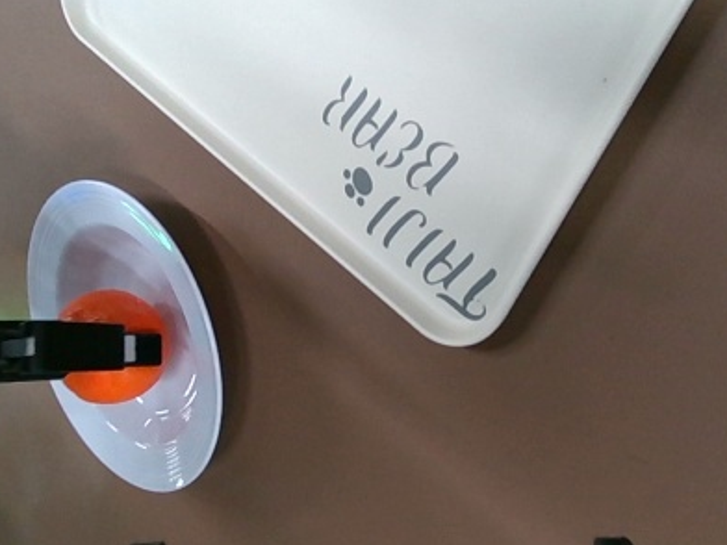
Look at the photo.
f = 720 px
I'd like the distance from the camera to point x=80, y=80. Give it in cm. Roughly 52.4 cm.
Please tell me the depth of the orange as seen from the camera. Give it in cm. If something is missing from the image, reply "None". Roughly 47.9 cm.
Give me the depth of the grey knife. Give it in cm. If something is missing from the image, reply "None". None
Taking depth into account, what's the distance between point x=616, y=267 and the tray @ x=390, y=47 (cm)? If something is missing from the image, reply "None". Roughly 15.0 cm.
